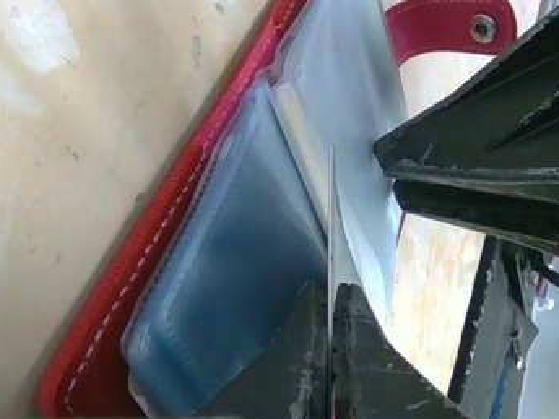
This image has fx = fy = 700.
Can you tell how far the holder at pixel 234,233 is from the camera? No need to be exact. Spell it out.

five inches

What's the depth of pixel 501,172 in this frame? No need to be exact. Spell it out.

seven inches

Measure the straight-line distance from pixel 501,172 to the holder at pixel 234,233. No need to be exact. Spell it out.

three inches

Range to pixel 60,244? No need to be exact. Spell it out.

four inches

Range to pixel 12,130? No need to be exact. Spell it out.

four inches

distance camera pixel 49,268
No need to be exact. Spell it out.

four inches

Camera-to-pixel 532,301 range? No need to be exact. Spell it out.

eighteen inches

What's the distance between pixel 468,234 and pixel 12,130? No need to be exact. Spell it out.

eleven inches

